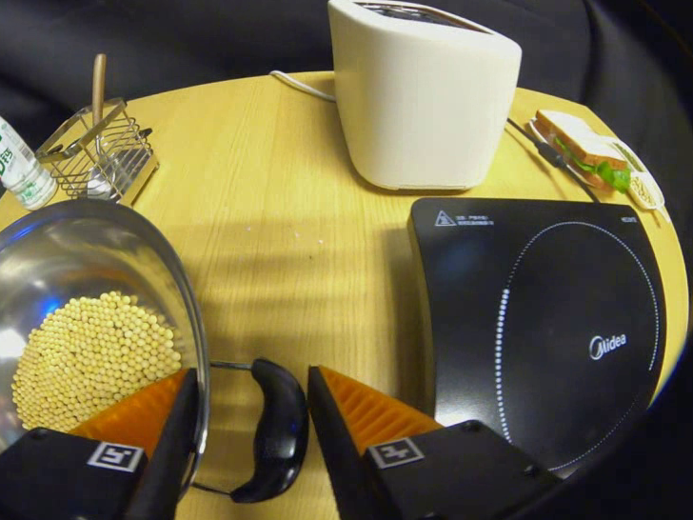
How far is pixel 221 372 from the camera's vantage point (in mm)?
184

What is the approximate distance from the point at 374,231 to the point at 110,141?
27.8 cm

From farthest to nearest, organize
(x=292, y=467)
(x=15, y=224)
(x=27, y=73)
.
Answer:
(x=27, y=73)
(x=15, y=224)
(x=292, y=467)

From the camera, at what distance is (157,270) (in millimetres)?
160

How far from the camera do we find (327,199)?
27.0 centimetres

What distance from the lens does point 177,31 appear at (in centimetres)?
36.4

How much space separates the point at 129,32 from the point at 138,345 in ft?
2.130

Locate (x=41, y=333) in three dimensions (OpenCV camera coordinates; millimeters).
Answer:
(-247, 82, 157)

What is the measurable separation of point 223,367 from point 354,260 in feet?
0.423

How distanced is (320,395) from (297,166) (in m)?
0.249

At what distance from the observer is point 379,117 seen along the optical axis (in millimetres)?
204

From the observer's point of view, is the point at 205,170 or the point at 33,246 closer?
the point at 33,246

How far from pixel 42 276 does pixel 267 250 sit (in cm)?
19.9

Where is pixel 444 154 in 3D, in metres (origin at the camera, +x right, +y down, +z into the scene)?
(0.084, -0.091, 0.228)

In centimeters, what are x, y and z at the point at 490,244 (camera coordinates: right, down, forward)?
(9.5, -0.9, 18.5)

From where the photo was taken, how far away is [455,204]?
203mm

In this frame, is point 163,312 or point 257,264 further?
point 257,264

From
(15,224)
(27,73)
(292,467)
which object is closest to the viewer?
(292,467)

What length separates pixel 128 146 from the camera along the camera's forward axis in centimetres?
24.5

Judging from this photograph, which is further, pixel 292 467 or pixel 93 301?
pixel 93 301

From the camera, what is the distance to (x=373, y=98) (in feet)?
0.629

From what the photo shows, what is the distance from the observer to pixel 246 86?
412mm

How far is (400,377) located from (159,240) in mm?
174
